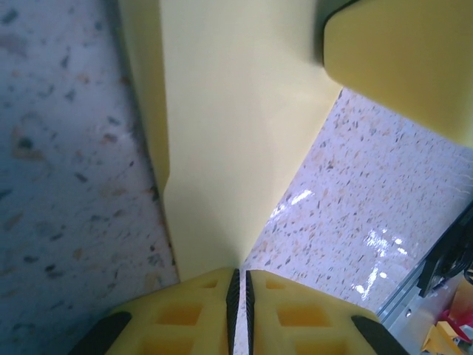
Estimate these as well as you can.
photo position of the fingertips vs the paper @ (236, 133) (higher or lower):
lower
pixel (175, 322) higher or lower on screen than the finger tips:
lower
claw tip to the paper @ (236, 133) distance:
2 in
